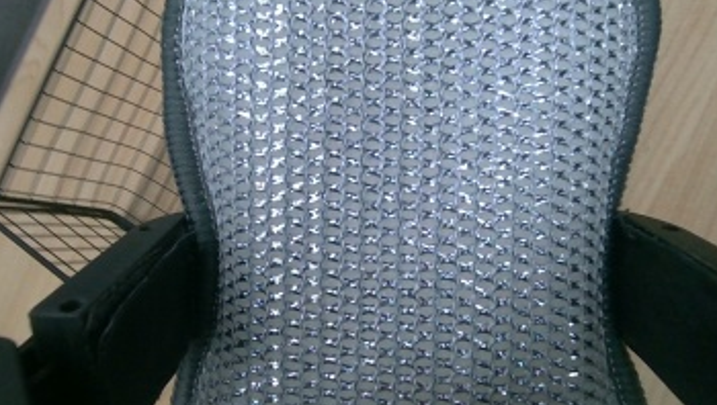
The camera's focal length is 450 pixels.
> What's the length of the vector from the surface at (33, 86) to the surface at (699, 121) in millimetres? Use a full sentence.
The surface at (33, 86) and the surface at (699, 121) are 430 mm apart.
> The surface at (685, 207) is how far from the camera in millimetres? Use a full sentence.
The picture puts the surface at (685, 207) at a depth of 194 mm.
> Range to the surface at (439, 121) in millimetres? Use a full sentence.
The range from the camera to the surface at (439, 121) is 76 mm.
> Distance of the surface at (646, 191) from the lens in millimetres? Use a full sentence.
The estimated depth of the surface at (646, 191) from the camera is 200 mm.
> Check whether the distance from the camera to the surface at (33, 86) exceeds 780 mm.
no
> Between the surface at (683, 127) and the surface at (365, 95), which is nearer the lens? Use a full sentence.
Between the surface at (365, 95) and the surface at (683, 127), the one closer to the camera is the surface at (365, 95).
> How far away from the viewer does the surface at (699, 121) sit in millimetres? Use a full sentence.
From where the picture was taken, the surface at (699, 121) is about 195 mm away.
